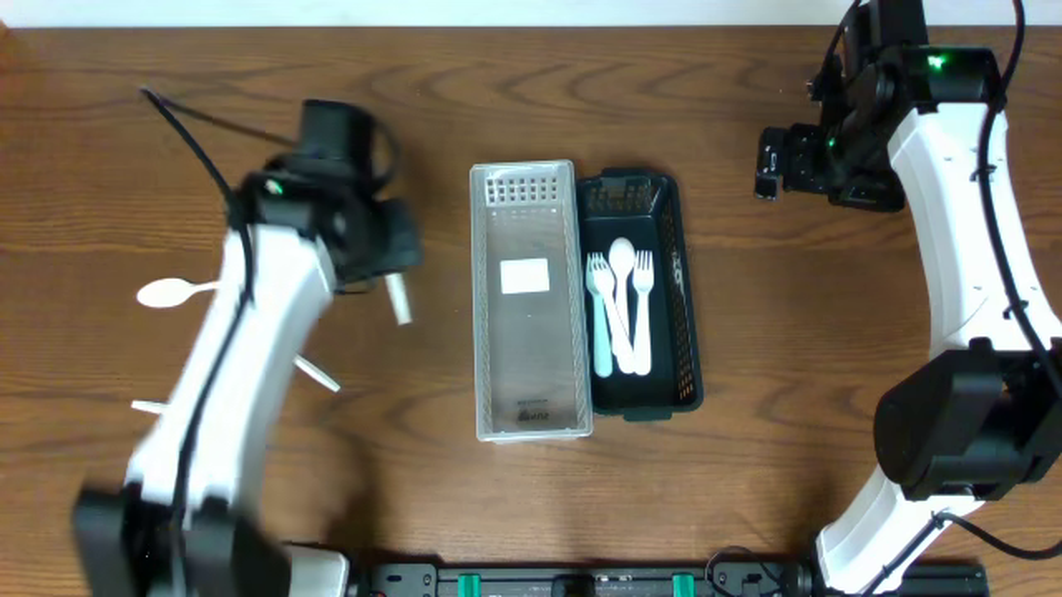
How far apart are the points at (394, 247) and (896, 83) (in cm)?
43.6
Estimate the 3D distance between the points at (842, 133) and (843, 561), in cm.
36.5
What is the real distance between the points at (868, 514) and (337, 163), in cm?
50.0
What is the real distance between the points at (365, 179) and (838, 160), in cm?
40.7
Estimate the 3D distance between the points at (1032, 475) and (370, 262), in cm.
52.9
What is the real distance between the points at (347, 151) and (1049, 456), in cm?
53.4
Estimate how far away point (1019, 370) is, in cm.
47.8
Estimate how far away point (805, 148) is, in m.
0.709
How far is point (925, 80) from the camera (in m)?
0.524
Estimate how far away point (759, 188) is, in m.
0.729
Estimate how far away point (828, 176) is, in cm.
69.1
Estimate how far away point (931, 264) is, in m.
0.509
